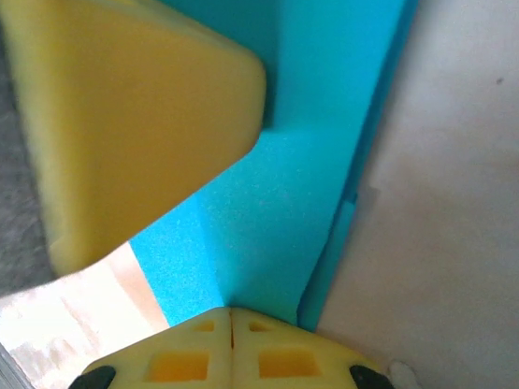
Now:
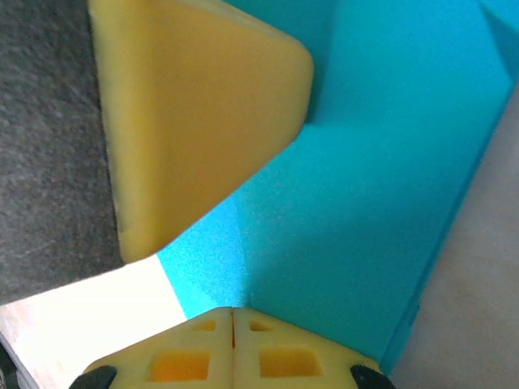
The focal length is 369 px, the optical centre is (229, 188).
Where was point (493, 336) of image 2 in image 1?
[435, 214]
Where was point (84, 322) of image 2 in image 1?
hidden
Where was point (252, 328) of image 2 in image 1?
on the gripper
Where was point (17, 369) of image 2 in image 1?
out of view
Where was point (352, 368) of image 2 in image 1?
on the gripper
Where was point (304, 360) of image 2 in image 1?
on the gripper
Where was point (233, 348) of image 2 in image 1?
on the gripper
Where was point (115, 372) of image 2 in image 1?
on the gripper
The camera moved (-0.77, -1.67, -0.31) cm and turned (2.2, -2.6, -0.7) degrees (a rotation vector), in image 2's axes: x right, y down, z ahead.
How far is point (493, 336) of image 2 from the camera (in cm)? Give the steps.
Match in image 1: (435, 214)
Lens distortion: small
Without the rotation = (435, 214) rotated by (-2.2, 2.6, 0.7) degrees = (458, 232)
Disparity in y = 232 − 336 = -104 px
Pixels from centre = 232 − 188 = 44 px
Depth = (focal length × move down − pixels from centre × move ahead) ÷ disparity = (369 × (-1.67) − 44 × (-0.31)) ÷ (-104) = (-616.23 − (-13.64)) ÷ (-104) = -602.59 ÷ (-104) = 5.8 cm
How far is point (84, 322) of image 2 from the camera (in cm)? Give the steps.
Match in image 1: hidden, so can't triangulate
Estimated depth ≈ 17.3 cm
